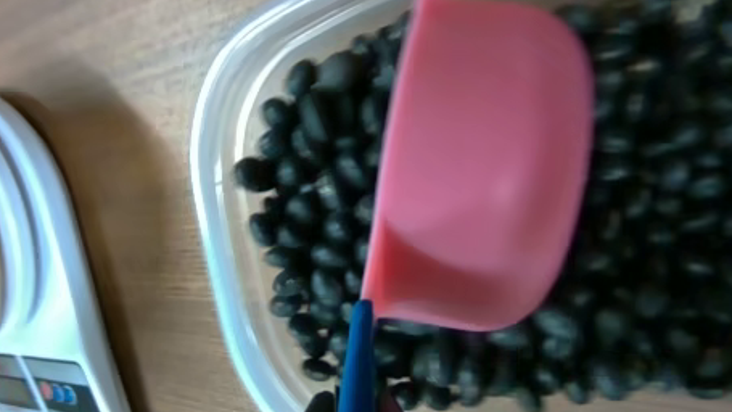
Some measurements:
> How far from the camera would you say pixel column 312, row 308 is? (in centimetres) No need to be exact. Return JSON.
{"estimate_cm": 14}
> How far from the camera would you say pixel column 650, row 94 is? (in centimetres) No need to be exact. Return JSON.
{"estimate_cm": 12}
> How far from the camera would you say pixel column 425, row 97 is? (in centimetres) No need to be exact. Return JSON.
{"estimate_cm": 11}
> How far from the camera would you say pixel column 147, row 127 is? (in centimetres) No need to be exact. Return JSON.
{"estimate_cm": 25}
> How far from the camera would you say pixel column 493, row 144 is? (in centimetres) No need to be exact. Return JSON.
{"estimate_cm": 11}
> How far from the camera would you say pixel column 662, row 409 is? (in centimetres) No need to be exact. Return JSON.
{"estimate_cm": 16}
